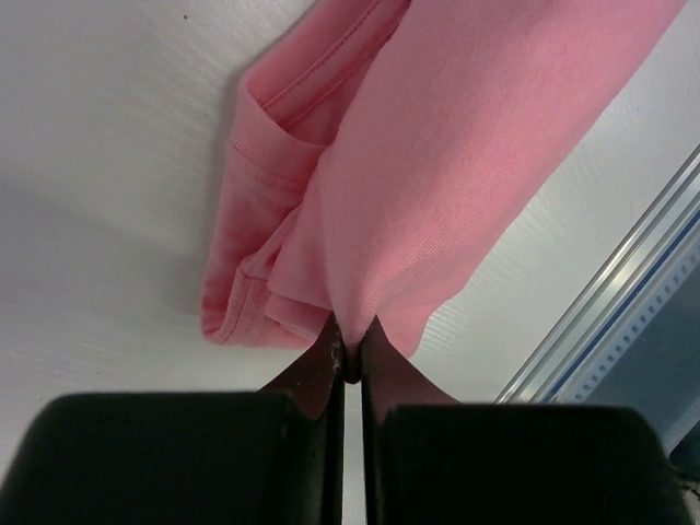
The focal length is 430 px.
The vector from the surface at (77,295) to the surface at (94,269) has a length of 1.1 centimetres.
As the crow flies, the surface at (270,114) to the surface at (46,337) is 10.6 centimetres.
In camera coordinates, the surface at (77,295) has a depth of 14.1 centimetres.
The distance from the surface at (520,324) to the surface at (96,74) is 26.4 centimetres.
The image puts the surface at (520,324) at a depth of 28.5 centimetres.
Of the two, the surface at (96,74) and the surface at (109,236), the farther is the surface at (109,236).
